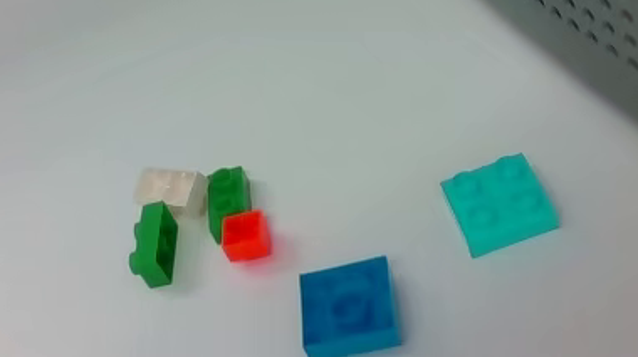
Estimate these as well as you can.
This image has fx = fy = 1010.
[request] Real-world size check: the teal block @ x=502, y=208 or the red block @ x=245, y=233, which is smaller?
[reply] The red block.
[request] Relative to the teal block @ x=502, y=208, where is the red block @ x=245, y=233 along the camera's left/right, up/down and forward/back axes?
[reply] Left by 0.090 metres, then down by 0.013 metres, then forward by 0.035 metres.
